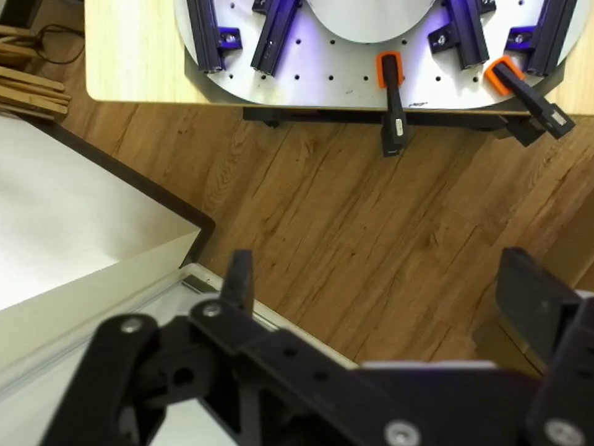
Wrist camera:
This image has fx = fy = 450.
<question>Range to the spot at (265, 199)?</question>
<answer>roughly 5 feet</answer>
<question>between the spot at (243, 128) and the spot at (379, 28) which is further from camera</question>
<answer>the spot at (243, 128)</answer>
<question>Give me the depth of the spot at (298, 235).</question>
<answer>roughly 5 feet</answer>
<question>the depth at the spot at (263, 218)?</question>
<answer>roughly 5 feet</answer>
